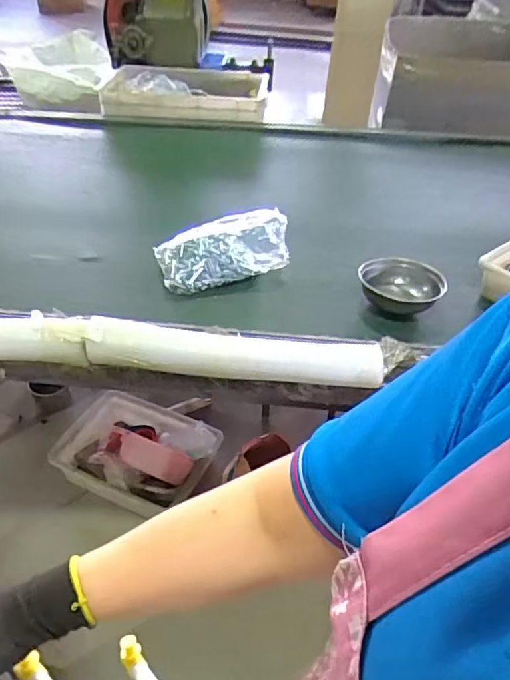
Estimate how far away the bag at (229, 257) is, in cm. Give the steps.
Endpoints: (157, 264), (288, 222)
Actual size ≈ 26.9 cm
Size in pixels = √((288 - 157)² + (264 - 222)²) = 138 px
Focal length ≈ 530 px
Distance from the camera = focal length · actual size / size in pixels = 530 · 26.9 / 138 = 103.3 cm
